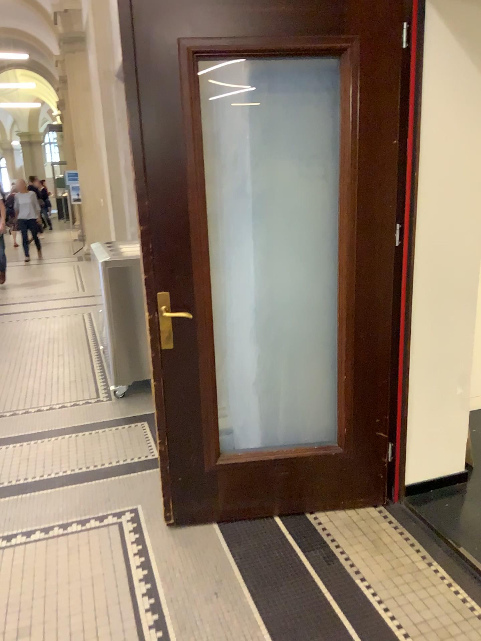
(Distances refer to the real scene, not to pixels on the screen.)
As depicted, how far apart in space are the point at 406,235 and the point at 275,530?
4.58ft

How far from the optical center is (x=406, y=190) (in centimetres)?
216

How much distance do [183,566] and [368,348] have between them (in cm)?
118

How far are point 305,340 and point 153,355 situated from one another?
0.73 metres

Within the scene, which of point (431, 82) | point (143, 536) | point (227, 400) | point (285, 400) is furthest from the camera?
point (227, 400)

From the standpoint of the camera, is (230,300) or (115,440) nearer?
(230,300)

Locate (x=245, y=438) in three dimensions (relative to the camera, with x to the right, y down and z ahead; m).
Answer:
(0.02, 0.61, 2.73)

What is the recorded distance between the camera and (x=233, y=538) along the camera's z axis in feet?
7.59

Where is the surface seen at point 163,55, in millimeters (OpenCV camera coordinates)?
(-283, -948, 1915)

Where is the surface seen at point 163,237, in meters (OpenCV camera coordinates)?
(-0.31, -0.31, 2.07)

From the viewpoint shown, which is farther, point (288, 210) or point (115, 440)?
point (115, 440)

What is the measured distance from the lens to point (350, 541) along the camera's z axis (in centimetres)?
227

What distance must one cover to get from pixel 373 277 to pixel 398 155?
0.50 metres

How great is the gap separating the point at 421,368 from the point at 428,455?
1.50 ft

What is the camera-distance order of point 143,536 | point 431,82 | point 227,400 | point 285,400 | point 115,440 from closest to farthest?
point 431,82
point 143,536
point 285,400
point 227,400
point 115,440

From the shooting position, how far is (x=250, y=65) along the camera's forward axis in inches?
86.0

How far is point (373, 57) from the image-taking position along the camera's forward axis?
1995 millimetres

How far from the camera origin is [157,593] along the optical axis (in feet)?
6.63

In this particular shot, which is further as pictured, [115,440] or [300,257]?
[115,440]

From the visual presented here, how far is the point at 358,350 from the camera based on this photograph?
2277 mm

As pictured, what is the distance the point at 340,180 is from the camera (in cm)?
209

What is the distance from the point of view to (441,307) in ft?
7.69

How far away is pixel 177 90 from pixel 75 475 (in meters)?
2.02
